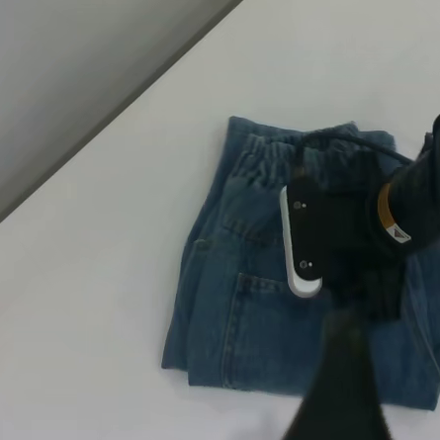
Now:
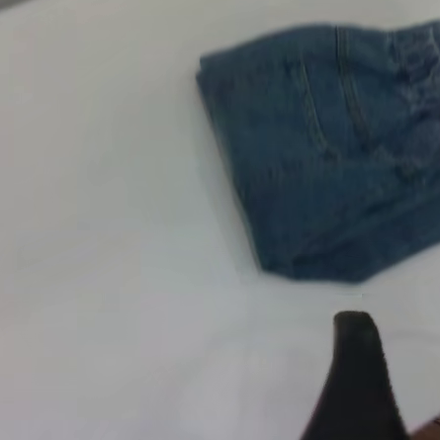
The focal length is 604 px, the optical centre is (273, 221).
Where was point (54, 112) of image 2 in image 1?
[47, 369]
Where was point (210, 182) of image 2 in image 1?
[228, 390]
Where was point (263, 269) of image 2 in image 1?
out of view
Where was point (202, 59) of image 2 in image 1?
[177, 259]
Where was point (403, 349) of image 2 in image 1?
out of view
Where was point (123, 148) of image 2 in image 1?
[129, 385]
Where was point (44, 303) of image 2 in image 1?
out of view
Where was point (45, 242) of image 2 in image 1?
out of view
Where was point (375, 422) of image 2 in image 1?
on the gripper
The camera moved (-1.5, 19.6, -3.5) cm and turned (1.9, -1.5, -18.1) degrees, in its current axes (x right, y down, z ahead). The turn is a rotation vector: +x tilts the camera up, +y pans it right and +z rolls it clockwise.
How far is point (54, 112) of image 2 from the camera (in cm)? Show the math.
Match in image 1: (47, 369)
Lens distortion: small
Corrected for the turn = (47, 369) rotated by (-1.9, 1.5, 18.1) degrees = (26, 313)
Disparity in y = 313 - 112 = 201 px
Pixels from centre = 313 - 221 = 92 px
Depth = (focal length · move down - pixels from centre · move ahead) / disparity = (604 · 19.6 - 92 · (-3.5)) / 201 = (11838.4 - (-322)) / 201 = 12160.4 / 201 = 60.5 cm
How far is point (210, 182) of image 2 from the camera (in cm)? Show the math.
Match in image 1: (228, 390)
Lens distortion: small
Corrected for the turn = (228, 390) rotated by (-1.9, 1.5, 18.1) degrees = (190, 391)
Disparity in y = 391 - 182 = 209 px
Pixels from centre = 391 - 221 = 170 px
Depth = (focal length · move down - pixels from centre · move ahead) / disparity = (604 · 19.6 - 170 · (-3.5)) / 209 = (11838.4 - (-595)) / 209 = 12433.4 / 209 = 59.5 cm
